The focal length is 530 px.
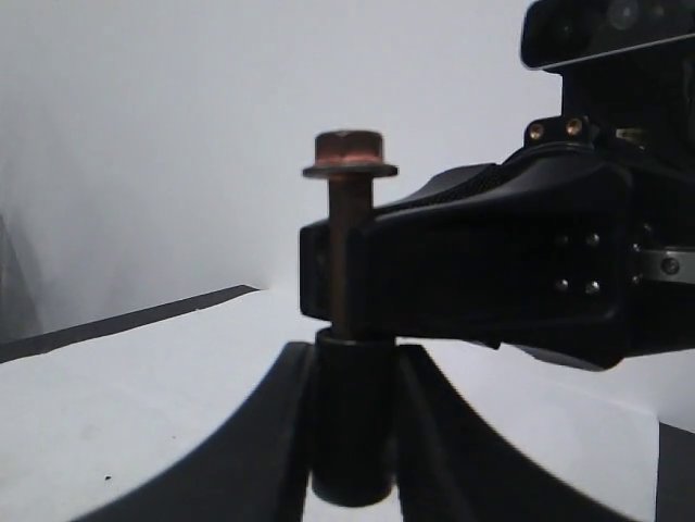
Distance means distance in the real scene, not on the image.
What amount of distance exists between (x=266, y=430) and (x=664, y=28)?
0.162 m

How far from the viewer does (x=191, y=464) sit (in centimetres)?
7.0

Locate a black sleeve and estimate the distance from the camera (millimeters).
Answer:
(351,409), 105 millimeters

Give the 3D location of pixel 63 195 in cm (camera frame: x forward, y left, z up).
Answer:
(109.7, 57.8, 8.6)

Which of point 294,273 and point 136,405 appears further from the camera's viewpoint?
point 294,273

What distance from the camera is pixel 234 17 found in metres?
0.825

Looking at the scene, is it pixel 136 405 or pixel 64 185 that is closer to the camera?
pixel 136 405

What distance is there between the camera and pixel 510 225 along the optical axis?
12.8 centimetres

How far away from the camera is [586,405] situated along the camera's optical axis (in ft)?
2.130

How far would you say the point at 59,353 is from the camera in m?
0.611

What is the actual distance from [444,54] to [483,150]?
0.130 m

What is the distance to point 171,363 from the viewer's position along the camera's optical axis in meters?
0.621

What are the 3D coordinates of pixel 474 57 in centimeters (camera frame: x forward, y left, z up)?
(66.1, -15.4, 22.1)

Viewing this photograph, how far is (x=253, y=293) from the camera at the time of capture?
92.9cm

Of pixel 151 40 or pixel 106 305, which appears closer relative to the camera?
pixel 151 40

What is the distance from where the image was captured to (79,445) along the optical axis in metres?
0.448

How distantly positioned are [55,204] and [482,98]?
35.24 inches

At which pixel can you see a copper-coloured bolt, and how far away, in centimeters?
(349, 212), 10.7 centimeters

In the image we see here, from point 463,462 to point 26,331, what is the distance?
139.9 cm
